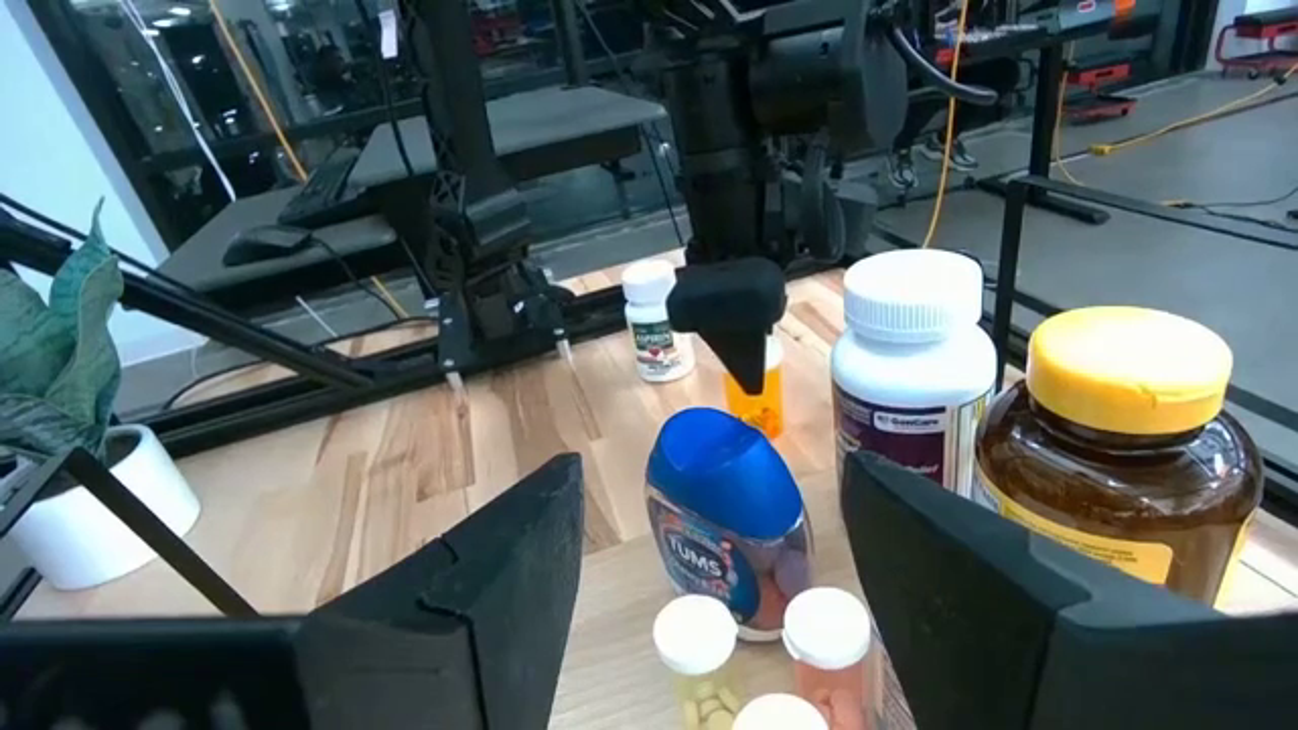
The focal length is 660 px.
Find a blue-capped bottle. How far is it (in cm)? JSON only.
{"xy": [727, 516], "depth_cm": 23.2}
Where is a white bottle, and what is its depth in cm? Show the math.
Location: (913, 361)
Endpoints: (832, 355), (992, 379)
Size in the image = √((992 - 832)² + (379 - 355)²) = 162 px
Actual size ≈ 5.9 cm
Depth = focal length × actual size / size in the image = 660 × 5.9 / 162 = 24.0 cm
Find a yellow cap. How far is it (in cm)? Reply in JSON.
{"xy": [1128, 366], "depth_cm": 16.7}
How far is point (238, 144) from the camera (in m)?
3.066
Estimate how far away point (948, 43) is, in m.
2.208
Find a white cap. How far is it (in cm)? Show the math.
Location: (913, 290)
Endpoints: (844, 296), (980, 296)
Size in the image = 980 - 844 = 136 px
Actual size ≈ 4.8 cm
Depth = focal length × actual size / size in the image = 660 × 4.8 / 136 = 23.3 cm
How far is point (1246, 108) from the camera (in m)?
3.517
